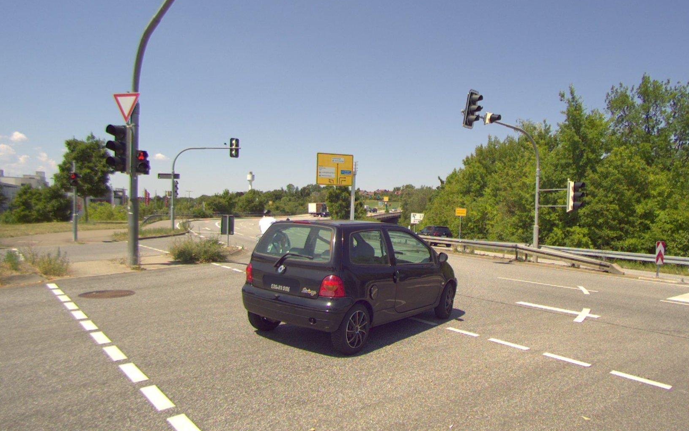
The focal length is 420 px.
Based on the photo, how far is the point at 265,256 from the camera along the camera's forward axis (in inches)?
174

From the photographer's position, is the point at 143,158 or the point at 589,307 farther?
the point at 143,158

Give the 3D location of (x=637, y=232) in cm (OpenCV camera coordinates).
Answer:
(1541, 84, 2103)

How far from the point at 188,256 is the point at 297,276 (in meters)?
9.09

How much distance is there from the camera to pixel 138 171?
11.3 m

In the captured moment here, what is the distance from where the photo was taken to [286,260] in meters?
4.18

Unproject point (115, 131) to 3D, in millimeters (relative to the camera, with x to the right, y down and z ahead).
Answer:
(-5797, -2038, 10969)

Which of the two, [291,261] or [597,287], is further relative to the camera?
[597,287]

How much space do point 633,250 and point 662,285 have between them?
10.1 meters

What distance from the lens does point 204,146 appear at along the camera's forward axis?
30935 mm

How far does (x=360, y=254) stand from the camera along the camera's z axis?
455cm

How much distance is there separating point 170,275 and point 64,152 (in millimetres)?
37262

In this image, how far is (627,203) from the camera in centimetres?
2194

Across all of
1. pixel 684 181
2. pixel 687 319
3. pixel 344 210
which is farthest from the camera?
pixel 344 210

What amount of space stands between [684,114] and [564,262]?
13921 millimetres

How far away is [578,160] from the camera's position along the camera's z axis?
24.8 metres

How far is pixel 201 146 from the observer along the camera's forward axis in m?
30.8

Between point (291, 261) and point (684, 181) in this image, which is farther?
point (684, 181)

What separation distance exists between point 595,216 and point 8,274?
82.2ft

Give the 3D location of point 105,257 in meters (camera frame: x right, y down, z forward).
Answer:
(-6.96, 1.18, 12.59)

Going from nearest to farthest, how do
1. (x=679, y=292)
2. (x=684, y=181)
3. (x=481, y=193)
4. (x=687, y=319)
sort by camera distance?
1. (x=687, y=319)
2. (x=679, y=292)
3. (x=684, y=181)
4. (x=481, y=193)

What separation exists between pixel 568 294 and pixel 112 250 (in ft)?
46.0

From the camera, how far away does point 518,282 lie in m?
10.5
